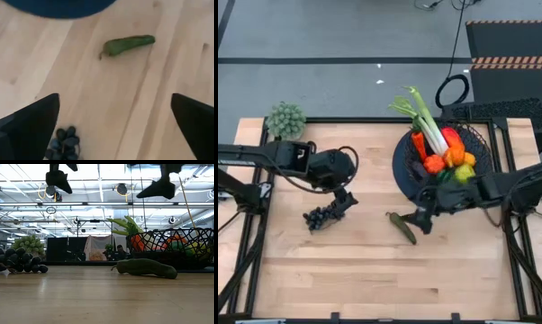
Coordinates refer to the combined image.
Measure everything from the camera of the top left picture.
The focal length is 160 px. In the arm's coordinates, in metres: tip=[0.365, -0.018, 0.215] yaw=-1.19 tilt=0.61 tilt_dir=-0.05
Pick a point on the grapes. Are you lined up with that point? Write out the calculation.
Grapes: pixel (63, 140)
Going straight down, the gripper lands at: (76, 104)
Error right in the picture ~ -0.022 m
Error up in the picture ~ -0.064 m
Picture right, in the arm's axes = (cos(yaw), sin(yaw)) = (cos(-1.19), sin(-1.19)) = (0.372, -0.928)
Picture up, in the arm's axes = (-sin(yaw), cos(yaw)) = (0.928, 0.372)
Move = error right * picture right + error up * picture up = -0.022 * (0.372, -0.928) + (-0.064) * (0.928, 0.372) = (-0.068, -0.003) m
New position = tip + move = (0.365, -0.018) + (-0.068, -0.003) = (0.297, -0.021) m
Distance to move = sqrt((-0.068)**2 + (-0.003)**2) = 0.068 m
Lined up (within 0.02 m)? 0.068 >= 0.02, so no
